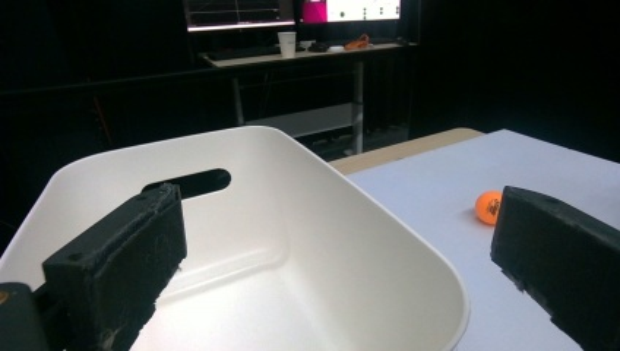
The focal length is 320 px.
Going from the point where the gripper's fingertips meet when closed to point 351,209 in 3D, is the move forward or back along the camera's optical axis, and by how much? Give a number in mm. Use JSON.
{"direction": "forward", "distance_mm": 90}

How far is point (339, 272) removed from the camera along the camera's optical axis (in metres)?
0.243

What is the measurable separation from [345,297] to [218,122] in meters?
1.494

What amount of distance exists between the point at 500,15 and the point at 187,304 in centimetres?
134.0

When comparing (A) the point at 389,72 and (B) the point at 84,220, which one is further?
(A) the point at 389,72

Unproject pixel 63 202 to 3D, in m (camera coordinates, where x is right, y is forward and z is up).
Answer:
(-0.181, 0.231, -0.020)

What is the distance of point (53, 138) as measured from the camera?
43.59 inches

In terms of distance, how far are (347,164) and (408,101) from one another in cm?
217.7

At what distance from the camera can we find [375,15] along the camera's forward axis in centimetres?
172.9

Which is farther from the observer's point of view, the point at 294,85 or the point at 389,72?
the point at 389,72

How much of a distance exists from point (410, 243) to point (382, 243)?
0.086ft

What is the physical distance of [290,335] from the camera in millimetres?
267

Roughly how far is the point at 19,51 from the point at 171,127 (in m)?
0.558

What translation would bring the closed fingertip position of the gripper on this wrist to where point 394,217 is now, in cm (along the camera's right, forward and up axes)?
(3.4, 5.1, -1.4)

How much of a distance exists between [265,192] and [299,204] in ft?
0.195

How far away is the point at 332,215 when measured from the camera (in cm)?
23.1

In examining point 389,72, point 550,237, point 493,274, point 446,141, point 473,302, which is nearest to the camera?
point 550,237

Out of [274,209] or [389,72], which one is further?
[389,72]

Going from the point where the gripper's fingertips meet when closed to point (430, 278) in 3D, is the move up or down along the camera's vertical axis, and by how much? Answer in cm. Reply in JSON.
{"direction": "down", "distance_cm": 4.0}

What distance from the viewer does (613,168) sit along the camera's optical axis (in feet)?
1.630

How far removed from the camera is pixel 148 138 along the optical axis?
1462 millimetres

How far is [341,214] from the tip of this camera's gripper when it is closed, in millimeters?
106

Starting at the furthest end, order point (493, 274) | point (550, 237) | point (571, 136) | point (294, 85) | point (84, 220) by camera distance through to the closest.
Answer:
point (294, 85) → point (571, 136) → point (493, 274) → point (84, 220) → point (550, 237)

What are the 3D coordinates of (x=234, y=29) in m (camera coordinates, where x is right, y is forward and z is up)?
(-0.363, 1.522, 0.701)

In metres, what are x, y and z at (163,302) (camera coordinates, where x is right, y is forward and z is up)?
(-0.141, 0.303, -0.121)

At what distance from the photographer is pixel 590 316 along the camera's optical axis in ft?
0.207

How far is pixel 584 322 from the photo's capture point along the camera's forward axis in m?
0.064
